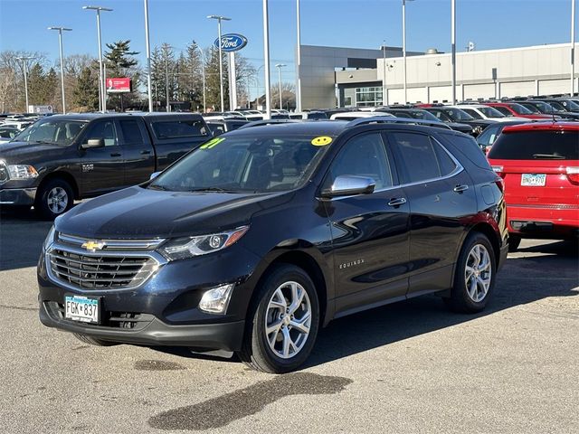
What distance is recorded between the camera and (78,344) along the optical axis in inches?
249

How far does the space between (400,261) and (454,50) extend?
3771 cm

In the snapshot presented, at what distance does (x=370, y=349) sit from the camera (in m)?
6.23

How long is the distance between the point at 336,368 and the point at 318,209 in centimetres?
113

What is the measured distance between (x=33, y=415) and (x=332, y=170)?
108 inches

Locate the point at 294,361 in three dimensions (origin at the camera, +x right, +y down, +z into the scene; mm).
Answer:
(34, 995, 5637)

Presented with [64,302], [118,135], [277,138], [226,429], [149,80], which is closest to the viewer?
[226,429]

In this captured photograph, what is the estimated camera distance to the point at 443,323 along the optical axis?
7.13 meters

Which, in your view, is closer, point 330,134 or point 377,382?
point 377,382

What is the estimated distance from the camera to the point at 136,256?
17.1 ft

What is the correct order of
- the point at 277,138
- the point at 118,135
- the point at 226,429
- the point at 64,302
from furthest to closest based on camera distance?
1. the point at 118,135
2. the point at 277,138
3. the point at 64,302
4. the point at 226,429

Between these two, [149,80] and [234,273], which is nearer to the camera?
[234,273]

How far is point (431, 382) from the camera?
5418mm

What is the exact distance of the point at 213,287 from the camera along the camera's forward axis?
16.9 feet

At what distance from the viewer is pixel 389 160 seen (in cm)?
672

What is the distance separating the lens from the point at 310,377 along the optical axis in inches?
218

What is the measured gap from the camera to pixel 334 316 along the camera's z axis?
6.05 meters

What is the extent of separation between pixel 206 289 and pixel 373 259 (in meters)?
1.59

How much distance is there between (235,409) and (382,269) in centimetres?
194

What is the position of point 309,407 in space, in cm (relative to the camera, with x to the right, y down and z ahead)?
(12, 115, 493)

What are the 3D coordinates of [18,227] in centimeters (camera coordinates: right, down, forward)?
(-459, 18, 1384)

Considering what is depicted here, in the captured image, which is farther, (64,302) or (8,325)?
(8,325)

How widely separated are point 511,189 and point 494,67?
6596cm
